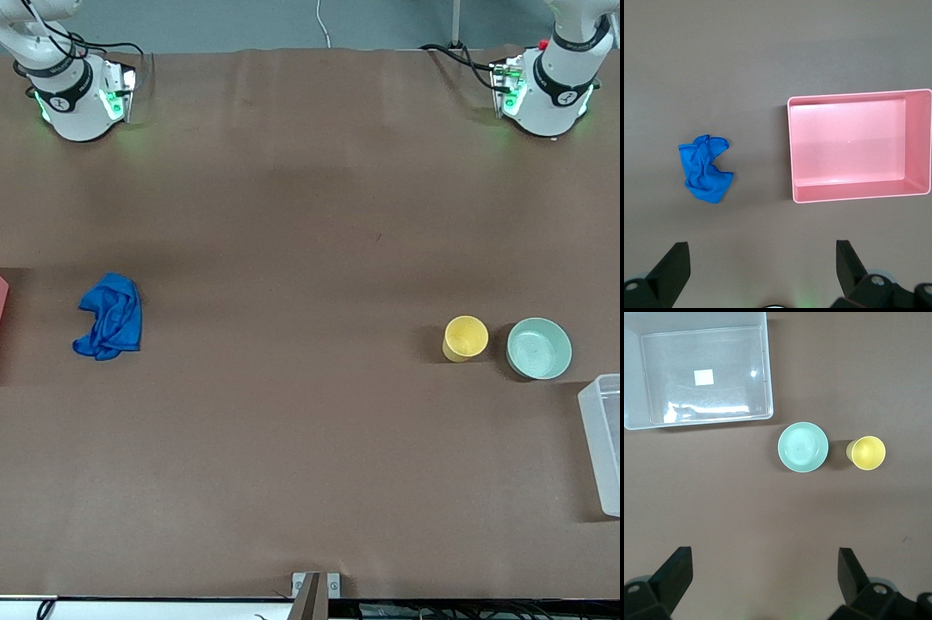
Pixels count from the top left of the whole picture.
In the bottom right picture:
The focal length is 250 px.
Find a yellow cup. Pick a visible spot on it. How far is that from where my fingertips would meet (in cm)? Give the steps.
Where the fingertips would meet: at (765, 562), depth ≈ 16.4 cm
Yellow cup: at (868, 453), depth ≈ 62.2 cm
Forward = object depth − fingertip depth = 62.2 − 16.4 = 45.8 cm
Right of the fingertips ≈ 22.9 cm
Down from the fingertips ≈ -10.0 cm
Total distance = √(forward² + right² + down²) = √(45.8² + 22.9² + (-10.0)²) = 52.2 cm
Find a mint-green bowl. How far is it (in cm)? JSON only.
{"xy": [803, 447], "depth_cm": 63.2}
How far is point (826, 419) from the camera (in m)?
0.626
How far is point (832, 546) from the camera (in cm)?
67.0
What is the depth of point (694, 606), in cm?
68.7
